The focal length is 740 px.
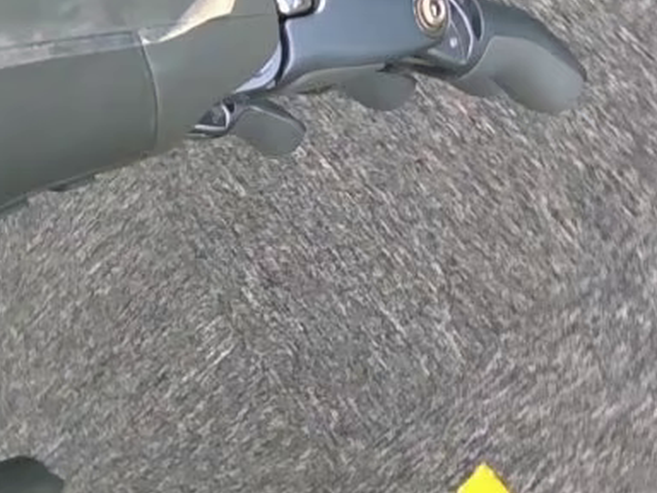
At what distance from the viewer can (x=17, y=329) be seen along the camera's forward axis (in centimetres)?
90.1

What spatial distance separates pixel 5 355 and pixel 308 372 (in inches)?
15.54

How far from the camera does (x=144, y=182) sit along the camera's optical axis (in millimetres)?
871

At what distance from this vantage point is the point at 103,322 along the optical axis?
0.852 metres

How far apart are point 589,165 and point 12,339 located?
0.680m

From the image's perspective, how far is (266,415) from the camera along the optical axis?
74.4 centimetres

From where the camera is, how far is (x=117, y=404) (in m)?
0.821

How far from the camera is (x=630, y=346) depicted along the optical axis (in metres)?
0.614

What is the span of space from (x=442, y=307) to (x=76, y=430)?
1.433 feet

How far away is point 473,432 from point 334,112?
35.8cm

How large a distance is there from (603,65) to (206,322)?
1.561 feet

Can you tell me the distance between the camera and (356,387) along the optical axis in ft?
2.331

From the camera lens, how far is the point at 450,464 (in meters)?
0.658

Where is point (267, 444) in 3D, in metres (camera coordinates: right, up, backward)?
(-0.059, -0.198, -0.737)

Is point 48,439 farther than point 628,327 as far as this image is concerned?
Yes

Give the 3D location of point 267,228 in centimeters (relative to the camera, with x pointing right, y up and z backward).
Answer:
(-6.2, 1.8, -78.9)

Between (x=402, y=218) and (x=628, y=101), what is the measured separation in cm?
23.8

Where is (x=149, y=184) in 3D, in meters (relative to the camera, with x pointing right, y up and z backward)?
(-0.201, 0.070, -0.867)

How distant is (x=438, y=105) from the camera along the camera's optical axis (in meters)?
0.739
